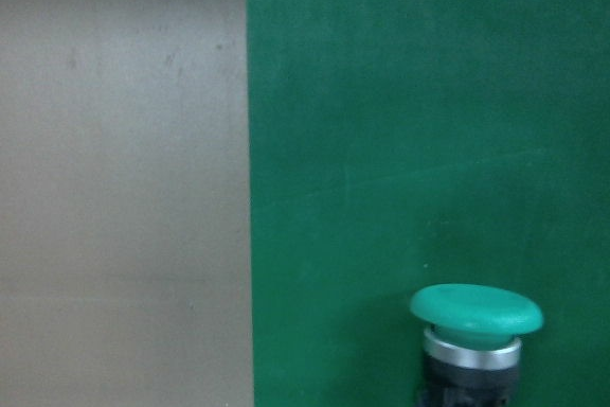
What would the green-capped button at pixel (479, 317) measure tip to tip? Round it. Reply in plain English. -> Somewhere around 4 centimetres.
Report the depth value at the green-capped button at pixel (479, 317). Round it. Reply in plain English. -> 14 centimetres.
